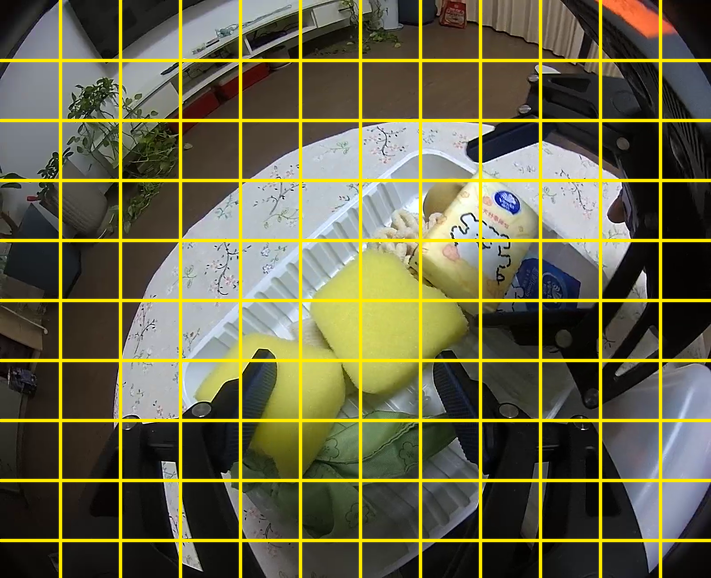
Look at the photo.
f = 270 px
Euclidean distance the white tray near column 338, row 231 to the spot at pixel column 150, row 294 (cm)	20.7
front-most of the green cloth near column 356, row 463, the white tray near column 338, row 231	green cloth
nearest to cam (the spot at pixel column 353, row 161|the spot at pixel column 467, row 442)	spot at pixel column 467, row 442
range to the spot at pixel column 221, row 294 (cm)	21.4
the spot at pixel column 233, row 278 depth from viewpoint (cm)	21.9
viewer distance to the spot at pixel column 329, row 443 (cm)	11.9
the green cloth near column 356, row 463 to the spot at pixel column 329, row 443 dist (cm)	1.7
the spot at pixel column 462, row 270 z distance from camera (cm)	13.2
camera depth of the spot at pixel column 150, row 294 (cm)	22.7
